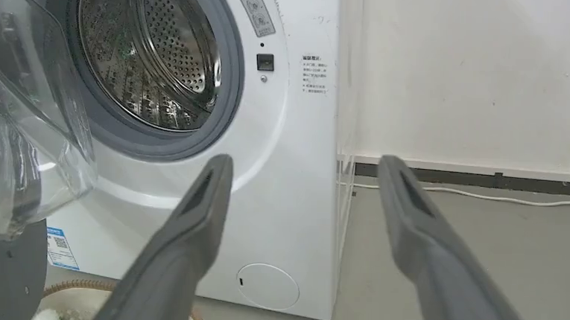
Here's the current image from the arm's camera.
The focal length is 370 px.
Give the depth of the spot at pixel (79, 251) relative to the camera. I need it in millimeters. 740mm
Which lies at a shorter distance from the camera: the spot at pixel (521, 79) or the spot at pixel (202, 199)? the spot at pixel (202, 199)
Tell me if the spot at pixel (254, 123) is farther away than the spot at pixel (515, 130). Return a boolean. false
